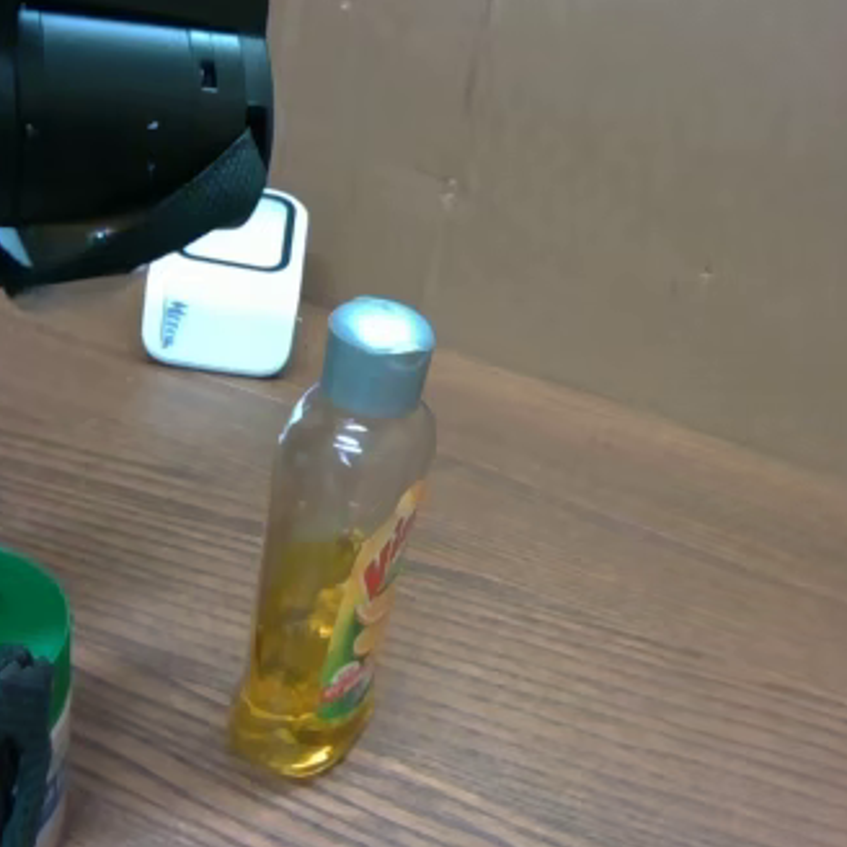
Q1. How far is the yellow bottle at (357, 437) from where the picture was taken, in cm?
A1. ~24.0 centimetres.

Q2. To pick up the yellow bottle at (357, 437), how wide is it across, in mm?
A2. ~40 millimetres.

